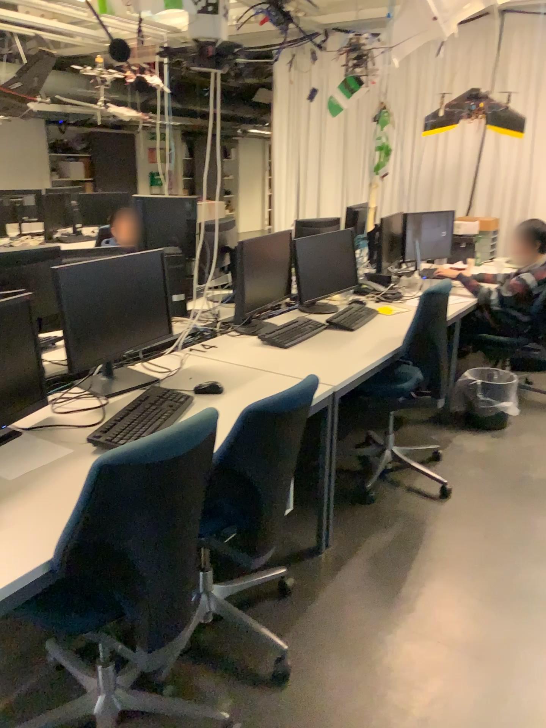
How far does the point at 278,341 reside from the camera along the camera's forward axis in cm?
284

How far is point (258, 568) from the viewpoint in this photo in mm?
2279

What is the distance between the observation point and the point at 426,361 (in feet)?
9.28

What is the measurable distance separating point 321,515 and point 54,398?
1.16 meters

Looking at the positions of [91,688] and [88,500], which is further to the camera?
[91,688]

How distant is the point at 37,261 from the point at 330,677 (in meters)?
1.82

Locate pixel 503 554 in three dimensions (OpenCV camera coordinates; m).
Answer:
(0.96, 0.82, 2.49)

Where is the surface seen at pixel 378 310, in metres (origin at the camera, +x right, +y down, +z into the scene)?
(0.61, -0.26, 3.47)

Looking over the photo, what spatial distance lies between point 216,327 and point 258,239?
501mm

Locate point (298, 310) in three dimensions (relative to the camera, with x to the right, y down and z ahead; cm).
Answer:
(15, -26, 342)

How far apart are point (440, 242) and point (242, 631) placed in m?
3.51

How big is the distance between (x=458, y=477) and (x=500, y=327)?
52.1 inches

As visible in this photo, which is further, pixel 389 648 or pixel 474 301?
pixel 474 301

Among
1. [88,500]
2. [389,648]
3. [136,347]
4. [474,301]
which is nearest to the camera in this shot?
[88,500]

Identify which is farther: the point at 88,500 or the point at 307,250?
the point at 307,250

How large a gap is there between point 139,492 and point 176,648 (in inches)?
21.2

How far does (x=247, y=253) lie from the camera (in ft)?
9.50

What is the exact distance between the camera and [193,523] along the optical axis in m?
1.41

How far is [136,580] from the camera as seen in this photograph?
1.33 m

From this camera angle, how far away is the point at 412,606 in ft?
7.20

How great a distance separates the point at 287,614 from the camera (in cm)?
216

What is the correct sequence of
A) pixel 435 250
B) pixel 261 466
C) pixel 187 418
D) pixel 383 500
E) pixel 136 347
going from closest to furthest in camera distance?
pixel 187 418 < pixel 261 466 < pixel 136 347 < pixel 383 500 < pixel 435 250

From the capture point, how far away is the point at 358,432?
3.52 m
